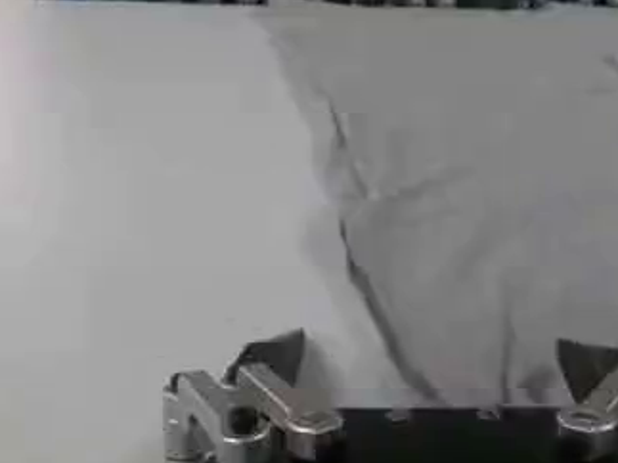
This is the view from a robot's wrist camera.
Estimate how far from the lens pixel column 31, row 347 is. Estimated at 23.5 cm.
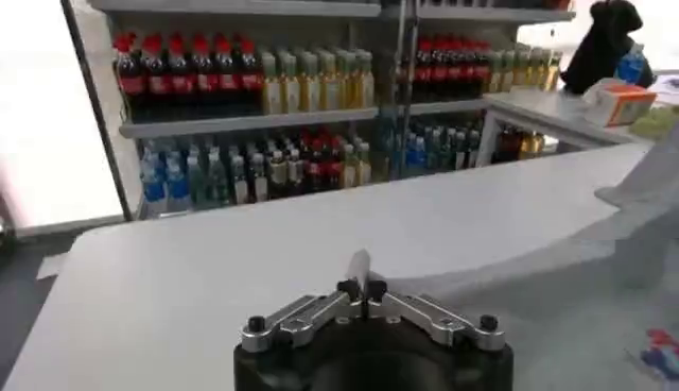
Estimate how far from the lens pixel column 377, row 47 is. Estimated at 130.5 cm.
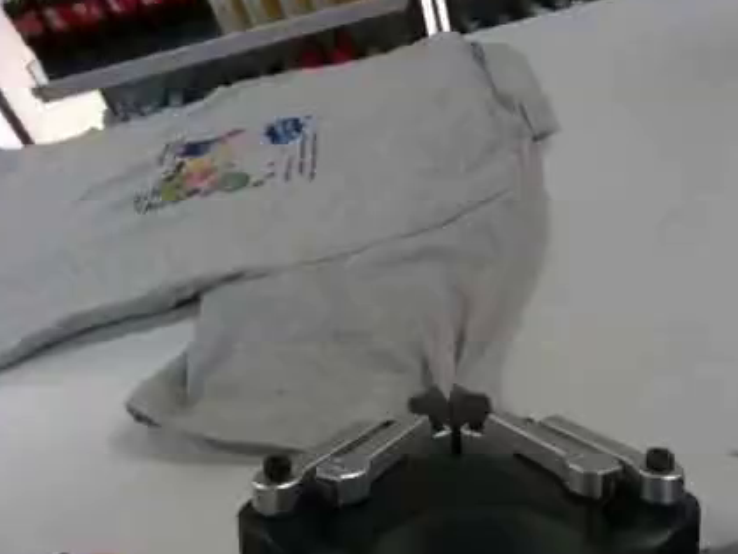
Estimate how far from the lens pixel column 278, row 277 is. Estimated at 33.7 cm.
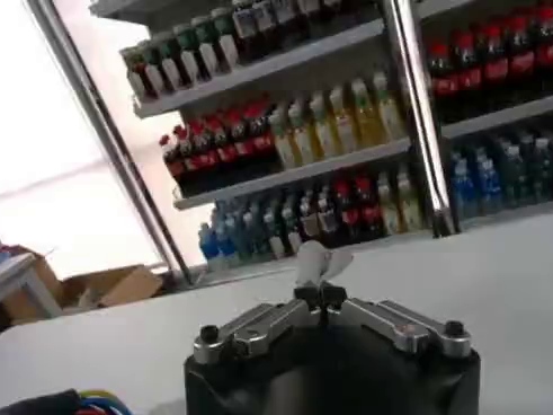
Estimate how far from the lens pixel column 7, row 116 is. Estimated at 224.9 cm.
